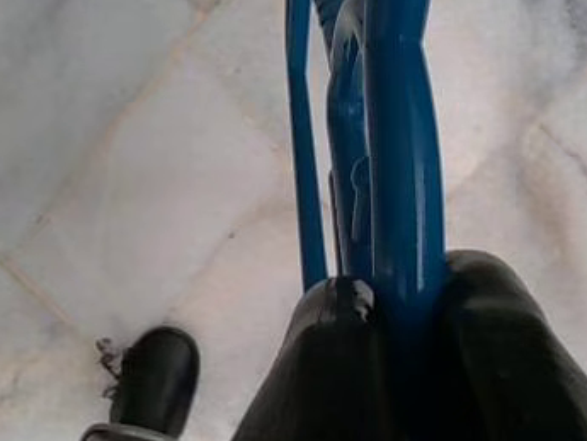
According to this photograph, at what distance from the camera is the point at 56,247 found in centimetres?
63.7

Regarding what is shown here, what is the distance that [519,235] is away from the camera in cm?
68.5

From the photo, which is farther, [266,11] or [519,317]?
[266,11]

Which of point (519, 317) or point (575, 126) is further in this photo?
point (575, 126)

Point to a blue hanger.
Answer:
(398, 138)

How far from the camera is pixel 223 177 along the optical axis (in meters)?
0.65

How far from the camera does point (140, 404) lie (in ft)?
1.95

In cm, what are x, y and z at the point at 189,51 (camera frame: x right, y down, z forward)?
(-9.4, -15.1, 64.5)

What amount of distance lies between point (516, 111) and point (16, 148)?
47.1cm

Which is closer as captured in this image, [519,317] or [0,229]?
[519,317]

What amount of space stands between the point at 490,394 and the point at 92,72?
0.63 metres

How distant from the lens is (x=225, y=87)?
0.65 metres

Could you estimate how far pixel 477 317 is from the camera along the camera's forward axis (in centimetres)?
7.1

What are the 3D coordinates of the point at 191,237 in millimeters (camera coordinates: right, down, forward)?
(-95, 17, 646)

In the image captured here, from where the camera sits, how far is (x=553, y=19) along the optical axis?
68.6 centimetres

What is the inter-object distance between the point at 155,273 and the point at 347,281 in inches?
22.77

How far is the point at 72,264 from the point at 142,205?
0.09m

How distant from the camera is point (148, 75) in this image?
2.108 ft
